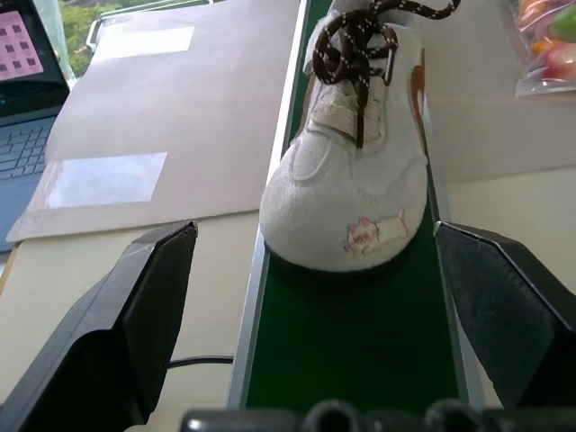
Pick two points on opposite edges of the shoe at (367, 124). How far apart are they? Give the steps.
Real span ≈ 11.0 cm
Edges: (322, 270), (399, 26)
Span in pixels = √((399 - 322)² + (270 - 26)²) = 256 px
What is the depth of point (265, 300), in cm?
15.3
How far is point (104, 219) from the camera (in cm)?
28.3
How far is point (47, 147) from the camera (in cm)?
34.7
